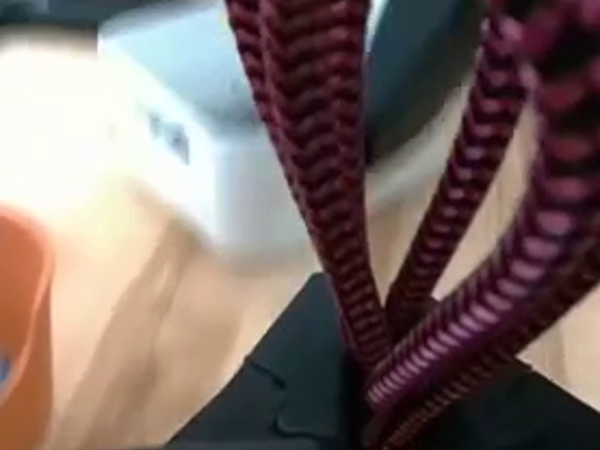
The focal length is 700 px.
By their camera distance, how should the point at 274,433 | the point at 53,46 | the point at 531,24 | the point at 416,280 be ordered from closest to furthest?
1. the point at 531,24
2. the point at 274,433
3. the point at 416,280
4. the point at 53,46

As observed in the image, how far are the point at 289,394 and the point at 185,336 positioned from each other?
253 millimetres

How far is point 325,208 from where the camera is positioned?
0.222 ft

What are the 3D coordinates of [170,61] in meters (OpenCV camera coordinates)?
(-0.075, -0.095, 0.403)

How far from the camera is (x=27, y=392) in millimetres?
244

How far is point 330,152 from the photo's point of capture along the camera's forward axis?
63 millimetres

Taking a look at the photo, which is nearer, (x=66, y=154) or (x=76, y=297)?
(x=76, y=297)

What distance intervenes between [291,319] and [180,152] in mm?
253

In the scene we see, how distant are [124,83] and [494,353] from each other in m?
0.320

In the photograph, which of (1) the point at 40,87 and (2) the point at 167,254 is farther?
(1) the point at 40,87

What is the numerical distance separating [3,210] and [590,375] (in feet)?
0.814

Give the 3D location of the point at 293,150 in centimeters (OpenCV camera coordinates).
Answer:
(-0.1, -0.7, 6.4)

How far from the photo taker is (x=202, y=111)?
1.423ft

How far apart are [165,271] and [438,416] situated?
0.286 meters

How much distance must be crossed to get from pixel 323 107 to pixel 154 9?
54.8cm

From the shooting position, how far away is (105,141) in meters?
0.435

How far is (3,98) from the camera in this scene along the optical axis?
1.556 feet

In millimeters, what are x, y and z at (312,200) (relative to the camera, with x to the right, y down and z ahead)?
(1, -2, 67)

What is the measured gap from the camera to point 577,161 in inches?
1.80

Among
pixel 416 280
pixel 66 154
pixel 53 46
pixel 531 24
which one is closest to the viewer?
pixel 531 24

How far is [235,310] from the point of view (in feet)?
1.079

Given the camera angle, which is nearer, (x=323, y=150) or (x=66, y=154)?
(x=323, y=150)

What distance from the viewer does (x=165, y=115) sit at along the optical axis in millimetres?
331
